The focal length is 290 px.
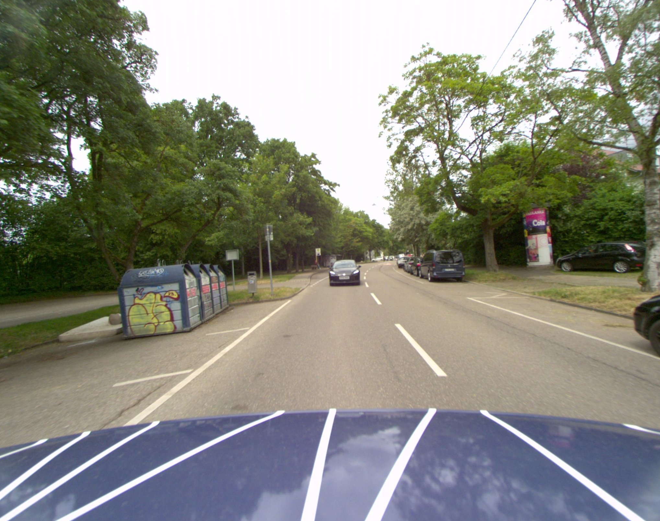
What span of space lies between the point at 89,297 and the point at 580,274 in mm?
30911

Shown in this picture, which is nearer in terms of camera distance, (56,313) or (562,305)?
(562,305)

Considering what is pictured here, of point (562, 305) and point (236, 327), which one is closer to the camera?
point (236, 327)

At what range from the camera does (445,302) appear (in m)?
10.9

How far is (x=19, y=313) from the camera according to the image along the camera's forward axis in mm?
14263

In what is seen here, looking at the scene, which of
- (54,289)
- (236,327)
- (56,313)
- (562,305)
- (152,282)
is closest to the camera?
(152,282)

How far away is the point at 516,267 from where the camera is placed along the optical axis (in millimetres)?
22599

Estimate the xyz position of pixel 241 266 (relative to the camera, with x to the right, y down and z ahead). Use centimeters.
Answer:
(-1161, 80, 3891)

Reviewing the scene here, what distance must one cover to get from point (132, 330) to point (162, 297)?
39.5 inches

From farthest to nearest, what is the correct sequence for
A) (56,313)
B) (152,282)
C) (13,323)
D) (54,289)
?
(54,289)
(56,313)
(13,323)
(152,282)

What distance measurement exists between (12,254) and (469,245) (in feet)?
114

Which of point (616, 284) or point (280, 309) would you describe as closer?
point (280, 309)

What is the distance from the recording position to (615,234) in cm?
1721

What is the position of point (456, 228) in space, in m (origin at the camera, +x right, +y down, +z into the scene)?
(10.64, -2.65, 24.50)

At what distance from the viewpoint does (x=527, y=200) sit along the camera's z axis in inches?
526

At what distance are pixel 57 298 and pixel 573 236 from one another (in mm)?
34941

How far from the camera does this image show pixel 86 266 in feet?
70.2

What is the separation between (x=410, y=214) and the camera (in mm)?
32229

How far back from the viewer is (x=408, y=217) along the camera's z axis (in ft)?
106

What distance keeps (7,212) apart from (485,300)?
28.6 m

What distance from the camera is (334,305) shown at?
36.3 ft

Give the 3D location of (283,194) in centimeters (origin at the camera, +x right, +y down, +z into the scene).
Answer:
(-342, -497, 2226)

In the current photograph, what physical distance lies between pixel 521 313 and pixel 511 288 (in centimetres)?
615
